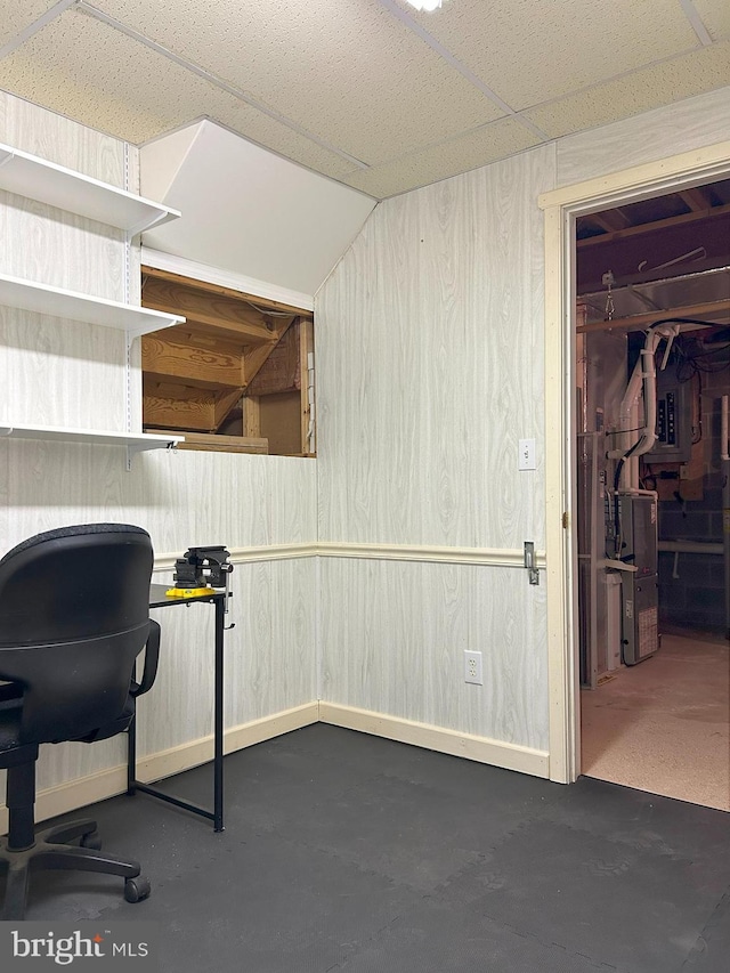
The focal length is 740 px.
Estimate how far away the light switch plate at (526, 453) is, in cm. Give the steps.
Endpoints: (527, 438), (526, 471)
Real span ≈ 13.3 cm
Span in the image = √((527 − 526)² + (471 − 438)²) = 33 px
Distance from the camera = focal length × real span / span in the image = 740 × 13.3 / 33 = 298.2 cm
